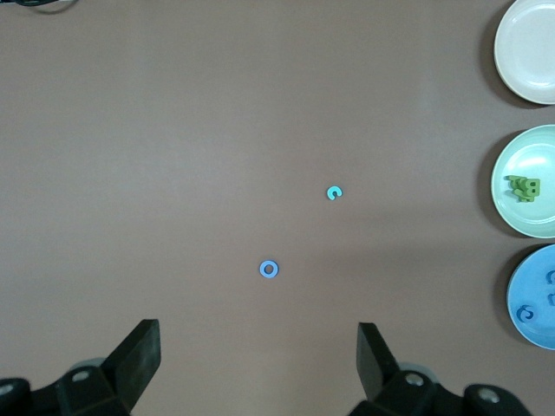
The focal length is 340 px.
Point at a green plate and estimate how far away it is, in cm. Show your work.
Location: (526, 158)
Edges: (522, 133), (522, 232)
Size in pixels = 232 - 133 = 99 px
Real size ≈ 17.6 cm
Distance from the camera = focal length × real size / size in pixels = 340 × 17.6 / 99 = 60.4 cm
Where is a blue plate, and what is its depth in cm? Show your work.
Location: (531, 294)
Edges: (531, 255), (531, 341)
Size in pixels = 341 - 255 = 86 px
Real size ≈ 15.8 cm
Distance from the camera = focal length × real size / size in pixels = 340 × 15.8 / 86 = 62.5 cm
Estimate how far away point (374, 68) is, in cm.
59.8
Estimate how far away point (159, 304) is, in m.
0.636
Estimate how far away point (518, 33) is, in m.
0.588
